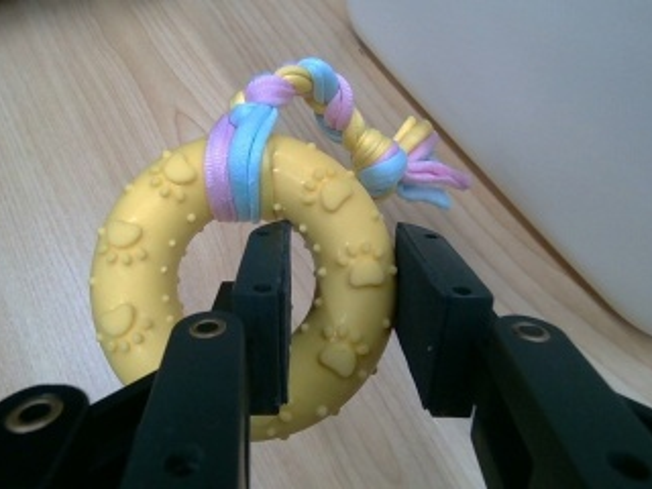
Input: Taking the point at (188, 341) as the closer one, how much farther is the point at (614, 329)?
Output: 12.7cm
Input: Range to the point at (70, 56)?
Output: 24.3cm
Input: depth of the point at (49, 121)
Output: 22.4cm
